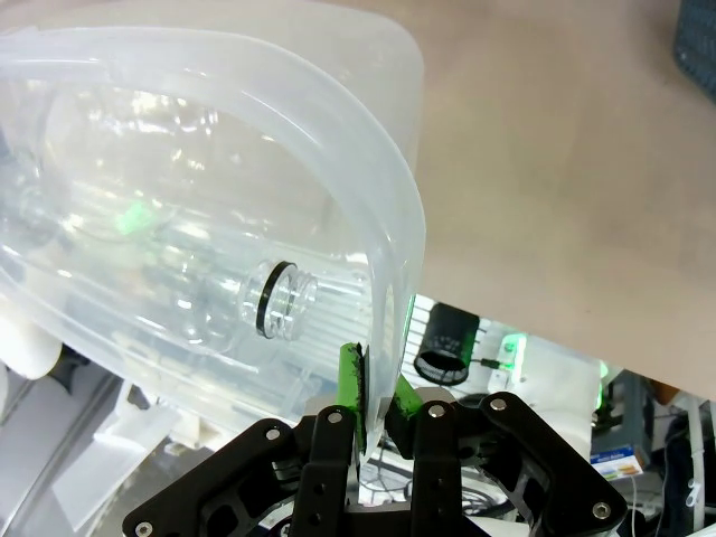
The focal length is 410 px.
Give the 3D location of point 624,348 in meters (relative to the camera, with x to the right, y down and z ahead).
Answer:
(0.268, 0.075, 0.352)

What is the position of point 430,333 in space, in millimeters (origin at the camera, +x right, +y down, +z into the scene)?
(93, 82, 559)

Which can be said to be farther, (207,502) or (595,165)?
(595,165)

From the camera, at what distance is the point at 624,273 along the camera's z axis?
30.4 centimetres

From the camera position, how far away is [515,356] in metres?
0.538

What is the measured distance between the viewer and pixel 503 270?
1.154 feet

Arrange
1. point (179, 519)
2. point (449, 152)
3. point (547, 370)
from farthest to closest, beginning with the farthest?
point (547, 370)
point (449, 152)
point (179, 519)

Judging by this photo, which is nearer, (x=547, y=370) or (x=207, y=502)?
(x=207, y=502)

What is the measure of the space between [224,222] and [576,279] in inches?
11.80

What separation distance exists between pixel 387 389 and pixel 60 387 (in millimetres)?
2980

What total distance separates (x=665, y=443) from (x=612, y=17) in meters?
2.082

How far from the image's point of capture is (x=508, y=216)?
0.316 metres

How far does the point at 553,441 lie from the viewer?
0.091m

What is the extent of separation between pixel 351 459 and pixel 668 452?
7.100 feet

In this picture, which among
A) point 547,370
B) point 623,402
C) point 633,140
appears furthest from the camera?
point 623,402

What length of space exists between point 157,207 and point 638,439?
1680 millimetres

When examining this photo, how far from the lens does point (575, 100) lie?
238 mm

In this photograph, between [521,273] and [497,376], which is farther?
[497,376]

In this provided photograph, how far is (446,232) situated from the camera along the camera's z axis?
0.349m

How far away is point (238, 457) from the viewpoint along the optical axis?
0.093 m

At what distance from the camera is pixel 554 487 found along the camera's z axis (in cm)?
7.7

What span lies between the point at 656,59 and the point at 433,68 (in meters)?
0.162

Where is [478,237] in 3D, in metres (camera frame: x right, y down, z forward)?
(0.099, -0.033, 0.341)
